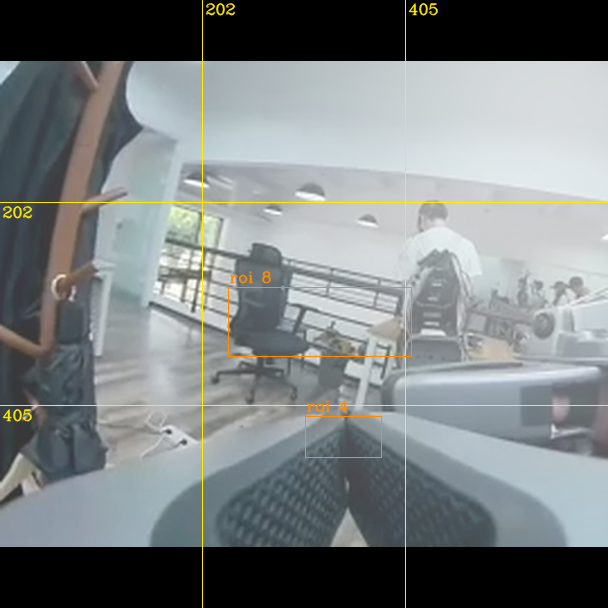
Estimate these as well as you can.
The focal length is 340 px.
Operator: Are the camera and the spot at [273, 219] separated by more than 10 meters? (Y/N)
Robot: N
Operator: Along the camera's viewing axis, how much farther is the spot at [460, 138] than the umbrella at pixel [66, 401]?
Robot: 2.32 meters
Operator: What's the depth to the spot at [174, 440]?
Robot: 1.82 meters
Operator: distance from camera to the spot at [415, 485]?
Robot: 0.08 meters
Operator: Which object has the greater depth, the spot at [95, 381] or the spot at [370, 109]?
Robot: the spot at [370, 109]
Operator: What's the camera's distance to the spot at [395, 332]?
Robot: 2.31 meters
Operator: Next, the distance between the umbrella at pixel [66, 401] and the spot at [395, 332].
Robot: 2.12 meters
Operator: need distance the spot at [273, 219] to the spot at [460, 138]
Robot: 3.02 meters
